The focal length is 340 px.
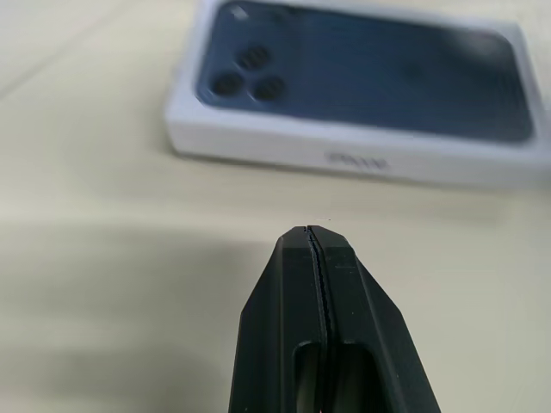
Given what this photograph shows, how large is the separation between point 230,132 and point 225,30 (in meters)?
0.04

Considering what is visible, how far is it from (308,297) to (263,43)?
0.10 meters

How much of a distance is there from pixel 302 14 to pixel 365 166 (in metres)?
0.07

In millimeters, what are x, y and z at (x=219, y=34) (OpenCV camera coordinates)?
(-21, -66, 129)

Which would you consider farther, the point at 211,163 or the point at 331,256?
the point at 211,163

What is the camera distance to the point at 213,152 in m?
0.12

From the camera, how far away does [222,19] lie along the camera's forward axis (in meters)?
0.13

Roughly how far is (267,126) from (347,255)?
0.06 metres

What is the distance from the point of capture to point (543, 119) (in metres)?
0.12

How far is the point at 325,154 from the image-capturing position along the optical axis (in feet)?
0.39

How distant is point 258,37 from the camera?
129mm

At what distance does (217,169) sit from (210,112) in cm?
2.1

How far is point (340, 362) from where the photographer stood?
58 millimetres

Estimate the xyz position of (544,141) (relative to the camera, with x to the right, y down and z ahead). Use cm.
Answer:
(9.5, -2.3, 11.8)

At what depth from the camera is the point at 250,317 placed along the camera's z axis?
67 millimetres

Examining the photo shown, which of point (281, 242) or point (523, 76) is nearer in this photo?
point (281, 242)

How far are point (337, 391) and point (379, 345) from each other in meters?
0.01

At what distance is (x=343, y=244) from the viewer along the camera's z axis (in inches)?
3.03

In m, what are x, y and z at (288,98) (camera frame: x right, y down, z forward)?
(0.005, -0.038, 0.119)

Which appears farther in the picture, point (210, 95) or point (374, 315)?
point (210, 95)

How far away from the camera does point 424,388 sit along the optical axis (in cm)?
5.4
